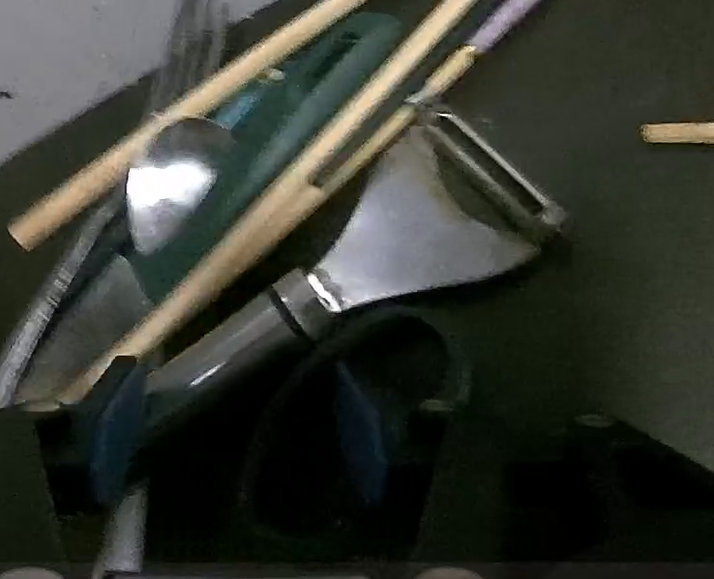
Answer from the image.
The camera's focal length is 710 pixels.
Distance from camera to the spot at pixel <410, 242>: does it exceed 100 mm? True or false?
True
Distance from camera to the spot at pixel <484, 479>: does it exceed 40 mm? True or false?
True
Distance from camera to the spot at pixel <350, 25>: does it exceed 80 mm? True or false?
True
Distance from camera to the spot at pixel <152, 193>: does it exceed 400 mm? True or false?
False
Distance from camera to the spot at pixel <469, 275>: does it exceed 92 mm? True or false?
True
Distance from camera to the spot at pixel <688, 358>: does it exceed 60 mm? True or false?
True
